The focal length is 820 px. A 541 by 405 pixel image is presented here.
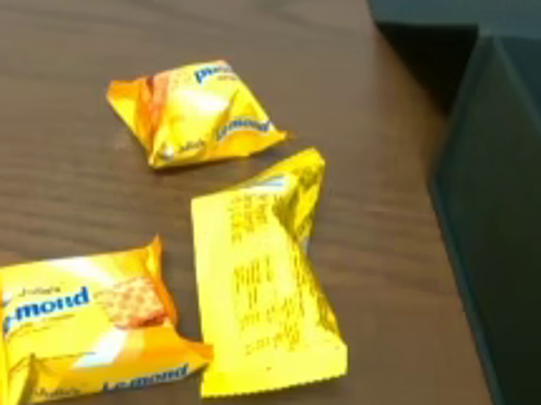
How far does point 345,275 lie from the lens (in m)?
0.346

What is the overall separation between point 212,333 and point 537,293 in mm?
110

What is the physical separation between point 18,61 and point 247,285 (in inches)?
8.74

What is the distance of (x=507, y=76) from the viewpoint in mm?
332

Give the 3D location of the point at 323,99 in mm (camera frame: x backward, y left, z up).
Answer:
(-448, -26, 55)

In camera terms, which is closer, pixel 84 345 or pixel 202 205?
pixel 84 345

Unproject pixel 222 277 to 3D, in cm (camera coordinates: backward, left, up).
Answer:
(-29.8, 1.8, -2.8)

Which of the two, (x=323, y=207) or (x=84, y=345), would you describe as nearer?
(x=84, y=345)

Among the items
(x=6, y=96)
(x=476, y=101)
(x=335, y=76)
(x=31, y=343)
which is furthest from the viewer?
(x=335, y=76)

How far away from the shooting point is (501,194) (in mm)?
325

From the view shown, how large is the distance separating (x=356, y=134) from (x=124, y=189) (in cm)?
12.7

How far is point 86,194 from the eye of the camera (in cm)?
36.0

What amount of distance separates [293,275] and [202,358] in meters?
0.043

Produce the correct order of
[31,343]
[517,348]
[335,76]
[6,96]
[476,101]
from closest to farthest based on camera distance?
[31,343] < [517,348] < [476,101] < [6,96] < [335,76]

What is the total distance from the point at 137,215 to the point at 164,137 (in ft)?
0.122

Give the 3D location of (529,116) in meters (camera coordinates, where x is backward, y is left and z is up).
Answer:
(-0.307, -0.091, 0.030)

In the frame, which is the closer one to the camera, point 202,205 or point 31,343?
point 31,343

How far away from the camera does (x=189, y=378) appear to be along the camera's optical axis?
291mm

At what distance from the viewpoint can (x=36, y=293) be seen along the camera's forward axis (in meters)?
0.277

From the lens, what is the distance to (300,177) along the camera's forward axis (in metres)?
0.328

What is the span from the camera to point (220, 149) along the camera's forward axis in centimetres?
37.9

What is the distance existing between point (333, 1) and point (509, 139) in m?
0.248

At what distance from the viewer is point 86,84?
0.428 meters
